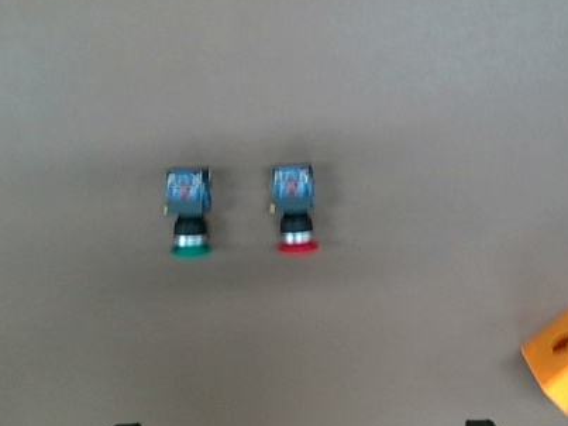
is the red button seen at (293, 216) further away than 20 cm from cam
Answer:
Yes.
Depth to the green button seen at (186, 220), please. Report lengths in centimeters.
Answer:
Around 50.1 cm.
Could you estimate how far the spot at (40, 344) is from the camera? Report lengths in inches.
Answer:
The depth is 22.8 in.
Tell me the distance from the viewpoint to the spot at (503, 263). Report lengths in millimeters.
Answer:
The spot at (503, 263) sits about 481 mm away.
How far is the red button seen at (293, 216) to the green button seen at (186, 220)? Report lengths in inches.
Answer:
Estimated: 3.8 in.
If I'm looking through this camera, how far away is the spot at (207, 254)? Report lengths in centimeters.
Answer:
52.3 cm or so.
